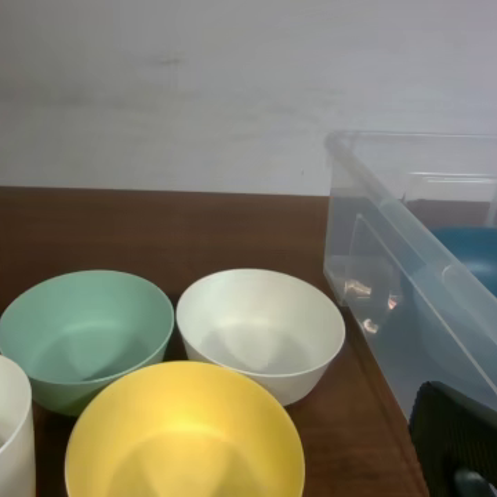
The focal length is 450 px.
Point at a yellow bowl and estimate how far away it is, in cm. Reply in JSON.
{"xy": [184, 434], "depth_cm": 28.3}
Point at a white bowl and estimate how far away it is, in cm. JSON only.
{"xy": [261, 325], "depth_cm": 37.9}
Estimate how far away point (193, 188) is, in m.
0.63
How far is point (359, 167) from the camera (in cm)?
33.7
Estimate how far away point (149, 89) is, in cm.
55.8
